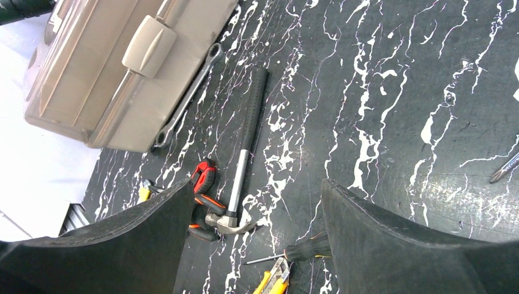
[request] Please estimate how far the handle at pixel (260,73) lies ahead of the gripper tips along its pointing axis.
[reply] Estimated 10.3 inches.
[request] Where does the handle at pixel (260,73) sit laterally compared with the fingertips?
[reply] Just about 0.2 inches to the right.
[request] Determine if the end effector, advanced 10 inches along its pointing direction, would still be short of the wrench at pixel (215,53).
[reply] yes
